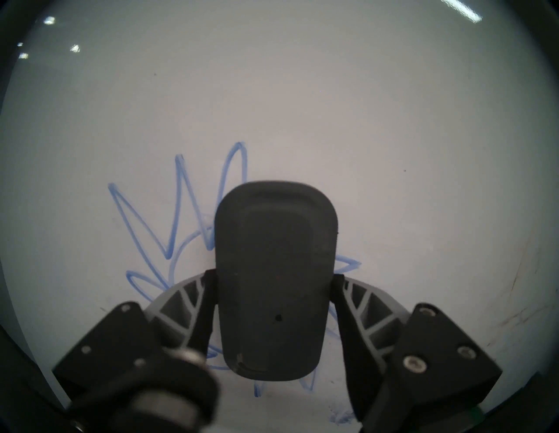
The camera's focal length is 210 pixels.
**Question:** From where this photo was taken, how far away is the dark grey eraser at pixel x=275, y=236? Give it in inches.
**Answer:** Approx. 3.9 inches

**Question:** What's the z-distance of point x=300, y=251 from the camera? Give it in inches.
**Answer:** Approx. 4.0 inches

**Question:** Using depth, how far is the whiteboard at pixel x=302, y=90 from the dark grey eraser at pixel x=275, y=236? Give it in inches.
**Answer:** Approx. 2.9 inches

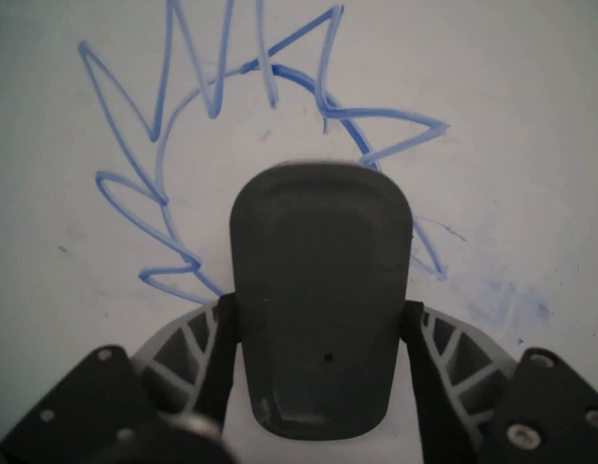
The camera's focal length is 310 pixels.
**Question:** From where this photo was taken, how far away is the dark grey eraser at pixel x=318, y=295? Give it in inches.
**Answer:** Approx. 4.0 inches

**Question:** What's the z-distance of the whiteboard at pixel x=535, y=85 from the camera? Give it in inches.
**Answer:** Approx. 3.9 inches

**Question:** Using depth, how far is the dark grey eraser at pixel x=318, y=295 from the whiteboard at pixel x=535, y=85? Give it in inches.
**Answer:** Approx. 4.4 inches

